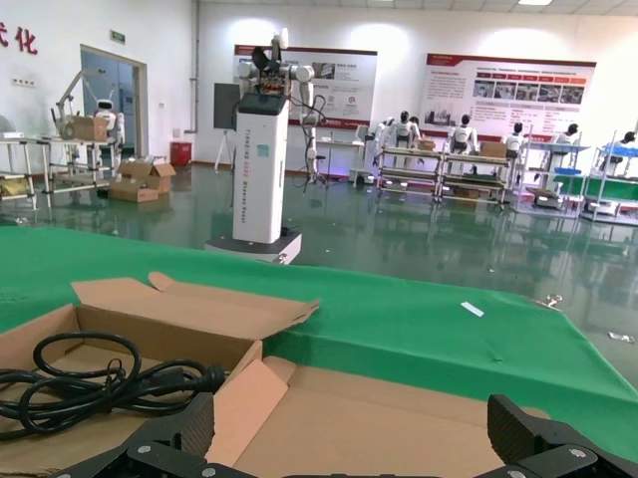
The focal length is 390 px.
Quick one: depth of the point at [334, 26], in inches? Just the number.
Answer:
240.6
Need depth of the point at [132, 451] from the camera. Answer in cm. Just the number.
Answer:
11.0
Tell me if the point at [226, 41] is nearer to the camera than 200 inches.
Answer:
no
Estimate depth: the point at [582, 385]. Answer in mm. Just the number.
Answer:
469
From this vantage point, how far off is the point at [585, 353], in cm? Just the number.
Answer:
55.3
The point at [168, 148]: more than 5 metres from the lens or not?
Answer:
yes
